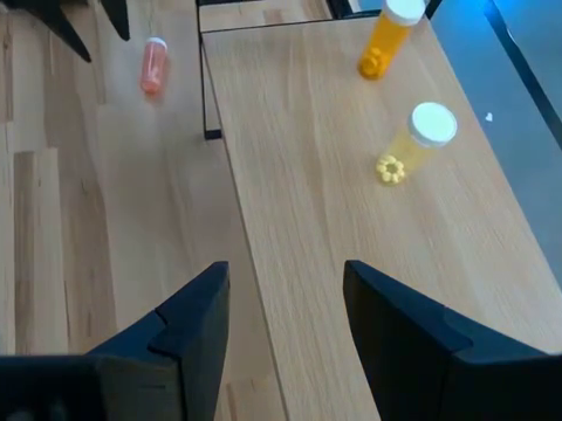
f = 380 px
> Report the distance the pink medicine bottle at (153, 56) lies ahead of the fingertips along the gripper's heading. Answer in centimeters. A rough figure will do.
39 centimeters
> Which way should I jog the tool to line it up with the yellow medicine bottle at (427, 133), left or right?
right
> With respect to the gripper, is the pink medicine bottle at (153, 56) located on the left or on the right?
left
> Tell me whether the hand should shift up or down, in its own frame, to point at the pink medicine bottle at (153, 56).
up
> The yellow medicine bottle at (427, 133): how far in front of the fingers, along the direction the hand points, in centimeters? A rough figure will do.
12 centimeters
